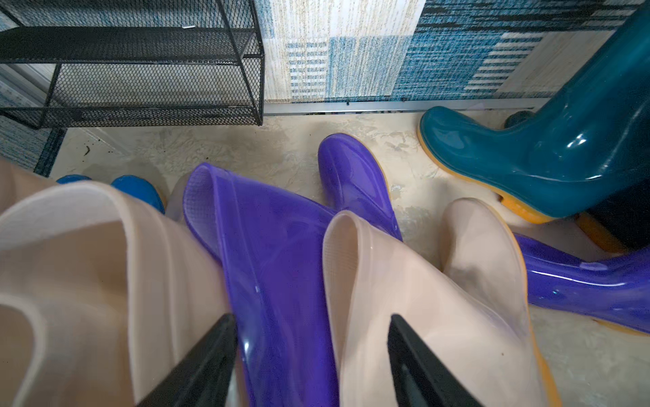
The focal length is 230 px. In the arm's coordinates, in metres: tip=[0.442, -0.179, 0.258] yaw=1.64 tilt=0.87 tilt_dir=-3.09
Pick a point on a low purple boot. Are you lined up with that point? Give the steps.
Low purple boot: at (355, 185)
Spot straight below the gripper: (310, 309)
Gap right in the image ~ 0.057 m
Gap up in the image ~ 0.138 m
Image right, in the arm's axes = (cos(yaw), sin(yaw)) = (cos(1.64), sin(1.64)) = (-0.069, 0.998)
Image up, in the arm's axes = (-sin(yaw), cos(yaw)) = (-0.998, -0.069)
Move = gap right * image right + gap up * image up = 0.057 * (-0.069, 0.998) + 0.138 * (-0.998, -0.069) = (-0.142, 0.047) m
Goal = tip + move = (0.442, -0.179) + (-0.142, 0.047) = (0.300, -0.132) m
Length of the move = sqrt((-0.142)**2 + 0.047**2) = 0.150 m
Lined up (within 0.02 m)? 0.150 >= 0.02, so no
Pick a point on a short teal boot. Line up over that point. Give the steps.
Short teal boot: at (556, 163)
Spot straight below the gripper: (310, 309)
Gap right in the image ~ 0.308 m
Gap up in the image ~ 0.158 m
Image right, in the arm's axes = (cos(yaw), sin(yaw)) = (cos(1.64), sin(1.64)) = (-0.069, 0.998)
Image up, in the arm's axes = (-sin(yaw), cos(yaw)) = (-0.998, -0.069)
Move = gap right * image right + gap up * image up = 0.308 * (-0.069, 0.998) + 0.158 * (-0.998, -0.069) = (-0.179, 0.296) m
Goal = tip + move = (0.442, -0.179) + (-0.179, 0.296) = (0.263, 0.117) m
Length of the move = sqrt((-0.179)**2 + 0.296**2) = 0.346 m
Lined up already (within 0.02 m)? 0.346 >= 0.02, so no
